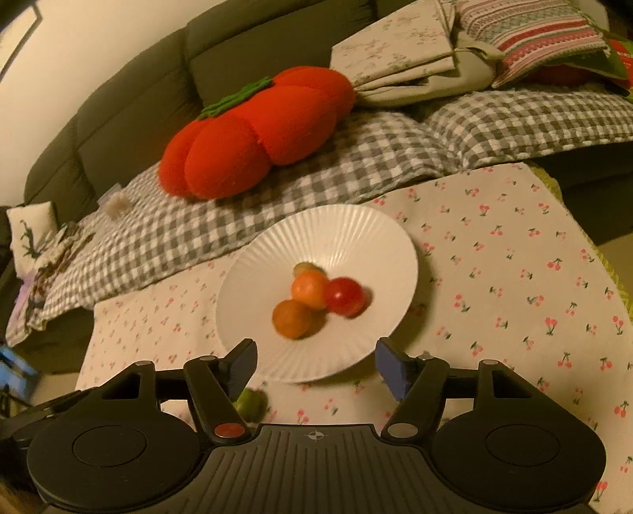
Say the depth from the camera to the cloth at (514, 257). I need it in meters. 0.248
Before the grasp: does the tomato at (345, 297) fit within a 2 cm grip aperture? no
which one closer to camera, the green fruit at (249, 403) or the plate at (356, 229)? green fruit
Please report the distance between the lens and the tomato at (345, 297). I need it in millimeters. 254
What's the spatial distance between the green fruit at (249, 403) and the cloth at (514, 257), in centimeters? 29.1
